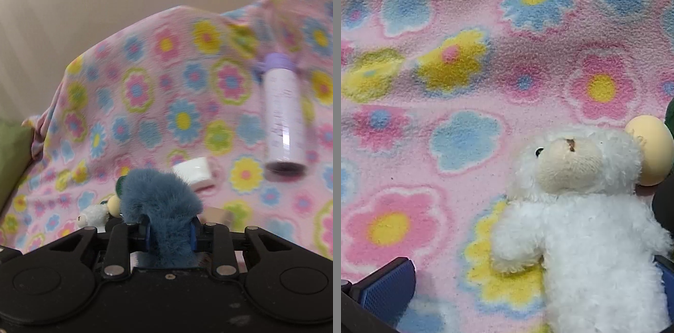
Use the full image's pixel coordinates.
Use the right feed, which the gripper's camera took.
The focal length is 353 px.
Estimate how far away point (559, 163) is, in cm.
13.1
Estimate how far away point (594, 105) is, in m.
0.253
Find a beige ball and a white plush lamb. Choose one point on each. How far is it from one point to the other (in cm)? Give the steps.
Beige ball: at (653, 155), depth ≈ 16.9 cm
White plush lamb: at (589, 235), depth ≈ 12.5 cm
Gap in the image plane ≈ 5.1 cm
Depth gap = 16.9 - 12.5 = 4.4 cm
Total distance = √(gap in the image plane² + depth gap²) = √(5.1² + 4.4²) = 6.7 cm
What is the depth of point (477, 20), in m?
0.261
